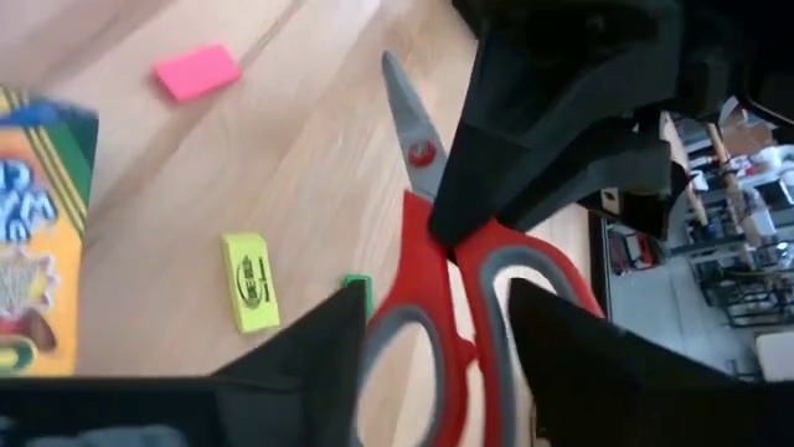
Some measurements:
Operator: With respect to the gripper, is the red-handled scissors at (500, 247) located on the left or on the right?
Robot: Right
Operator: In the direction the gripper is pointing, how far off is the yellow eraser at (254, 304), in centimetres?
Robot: 7.2 centimetres
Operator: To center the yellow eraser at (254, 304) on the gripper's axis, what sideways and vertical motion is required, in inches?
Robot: 3.2 inches to the left, 1.9 inches down
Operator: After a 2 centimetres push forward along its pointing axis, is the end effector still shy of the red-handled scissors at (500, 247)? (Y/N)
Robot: N
